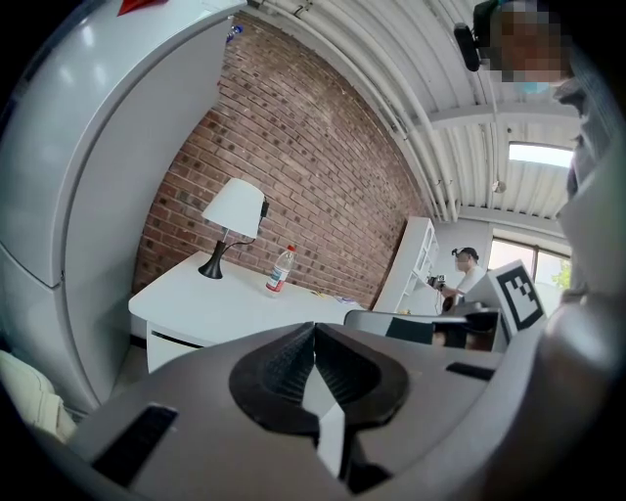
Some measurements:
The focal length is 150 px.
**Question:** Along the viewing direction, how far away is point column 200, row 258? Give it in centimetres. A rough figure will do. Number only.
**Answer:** 60

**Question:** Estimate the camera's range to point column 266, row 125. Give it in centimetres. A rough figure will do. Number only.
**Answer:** 74

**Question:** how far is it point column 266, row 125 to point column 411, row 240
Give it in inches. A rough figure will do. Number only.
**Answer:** 72

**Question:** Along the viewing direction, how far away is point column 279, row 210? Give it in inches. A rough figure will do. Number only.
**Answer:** 36

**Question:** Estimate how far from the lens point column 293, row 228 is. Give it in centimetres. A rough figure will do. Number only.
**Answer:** 98

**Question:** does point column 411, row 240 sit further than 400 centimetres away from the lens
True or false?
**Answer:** False

